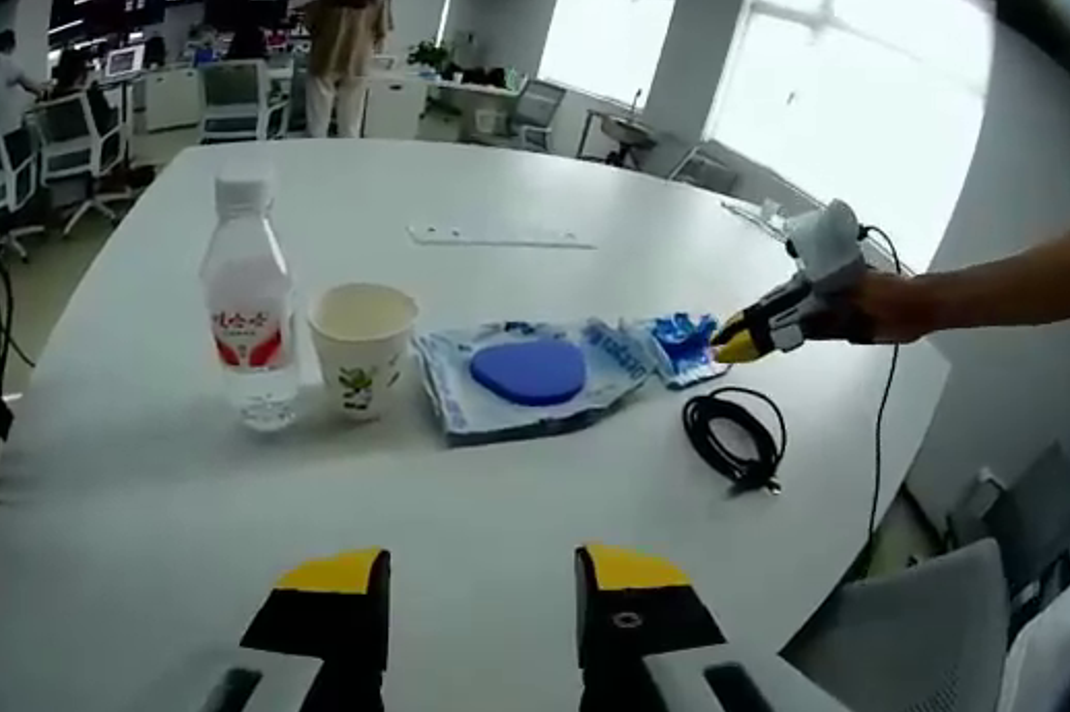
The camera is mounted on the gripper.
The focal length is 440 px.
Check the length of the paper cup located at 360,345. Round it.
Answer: Somewhere around 4 in.
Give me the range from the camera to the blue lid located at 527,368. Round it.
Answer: About 14 in.
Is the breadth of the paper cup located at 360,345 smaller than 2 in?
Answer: no
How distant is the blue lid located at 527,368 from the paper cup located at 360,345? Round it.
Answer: Roughly 6 in in a straight line.
